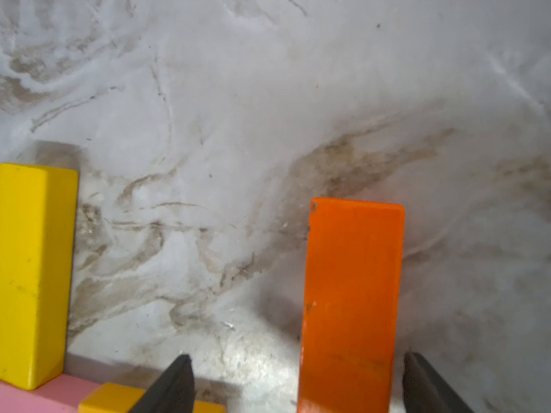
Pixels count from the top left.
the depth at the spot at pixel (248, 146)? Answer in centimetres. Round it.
The spot at pixel (248, 146) sits about 12cm away.

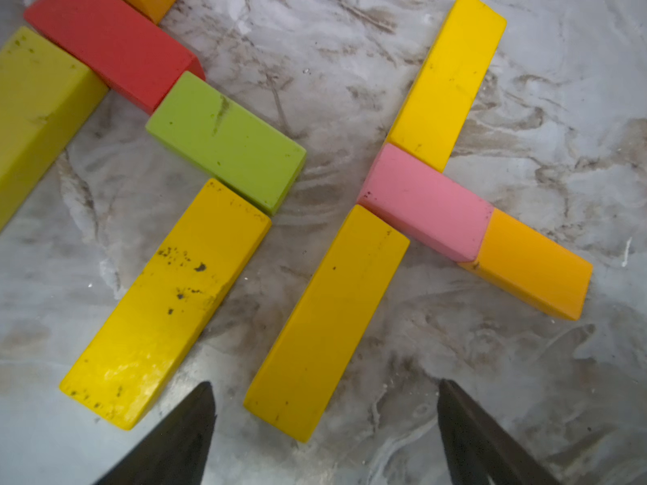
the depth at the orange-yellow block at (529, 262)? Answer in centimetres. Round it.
The orange-yellow block at (529, 262) sits about 13cm away.

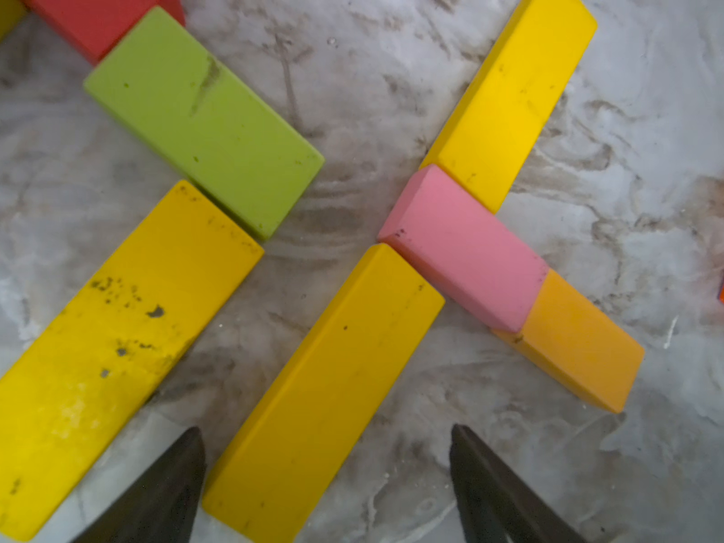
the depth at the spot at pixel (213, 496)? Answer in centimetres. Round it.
The spot at pixel (213, 496) sits about 8cm away.

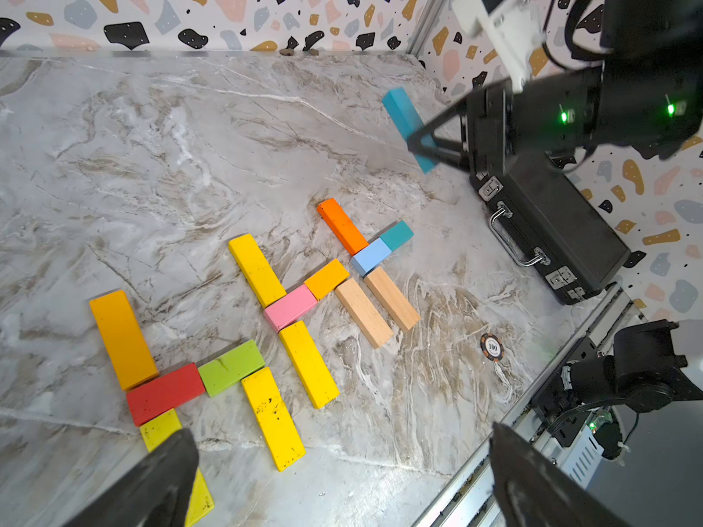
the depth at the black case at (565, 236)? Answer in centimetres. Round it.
The black case at (565, 236) sits about 54cm away.

